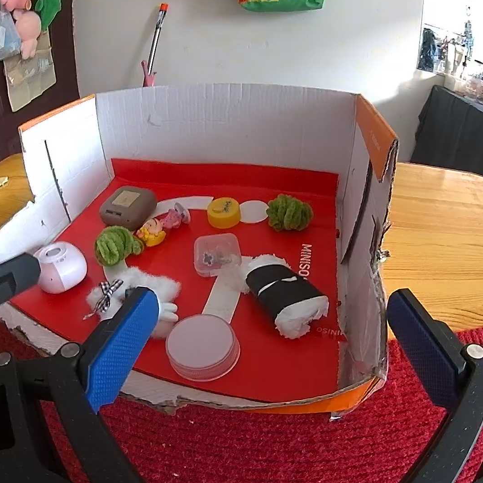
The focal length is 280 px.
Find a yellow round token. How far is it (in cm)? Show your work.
Position in the image: (223, 211)
Endpoints: (207, 213), (240, 213)
Size in the image = 240 − 207 = 33 px
Physical size ≈ 2.9 cm
Depth = focal length × physical size / size in the image = 280 × 2.9 / 33 = 24.6 cm
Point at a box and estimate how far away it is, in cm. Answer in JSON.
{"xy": [312, 129], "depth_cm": 24.1}
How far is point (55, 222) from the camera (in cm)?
22.1
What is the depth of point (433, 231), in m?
0.250
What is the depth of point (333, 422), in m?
0.112
